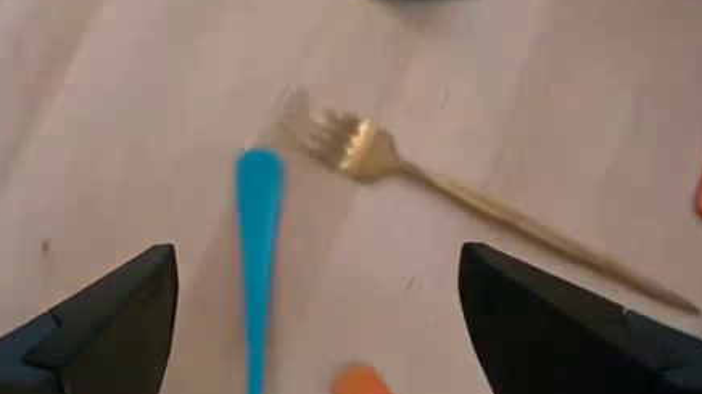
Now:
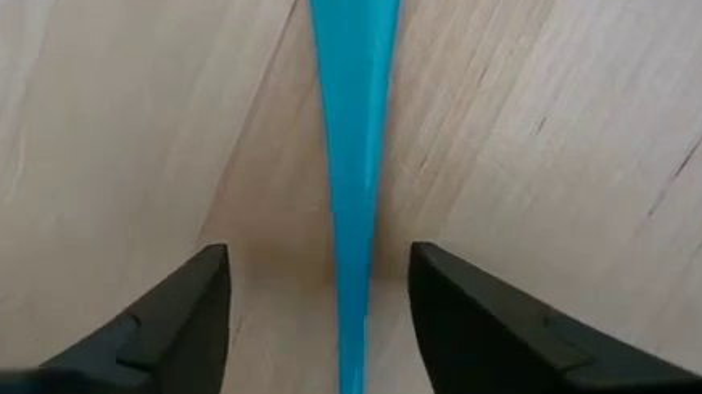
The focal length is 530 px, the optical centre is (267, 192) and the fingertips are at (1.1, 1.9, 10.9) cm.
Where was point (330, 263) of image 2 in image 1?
[247, 326]
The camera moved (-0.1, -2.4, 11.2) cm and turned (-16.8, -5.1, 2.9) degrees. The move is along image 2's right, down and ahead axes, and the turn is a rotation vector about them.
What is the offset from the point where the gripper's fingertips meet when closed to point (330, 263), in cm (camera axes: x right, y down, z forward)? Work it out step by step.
Match in image 1: (247, 326)
Lens distortion: small
Without the rotation = (247, 326) rotated by (16.8, 5.1, -2.9) degrees = (297, 167)
Parallax in y = 167 - 263 = -96 px
Pixels from centre = 167 - 192 = -25 px
Depth = (focal length * move down - pixels from centre * move ahead) / parallax = (530 * (-2.4) - (-25) * 11.2) / (-96) = (-1272 - (-280)) / (-96) = -992 / (-96) = 10.3 cm
Right of the camera = (x - centre x) * depth / focal length = (330 - 267) * 10.3 / 530 = 1.2 cm
Down from the camera = (y - centre y) * depth / focal length = (263 - 192) * 10.3 / 530 = 1.4 cm
Offset = (right, down, depth) - fingertips = (1.2, 1.4, 10.3) - (1.1, 1.9, 10.9) = (0.1, -0.5, -0.6) cm
Between the fingers? yes
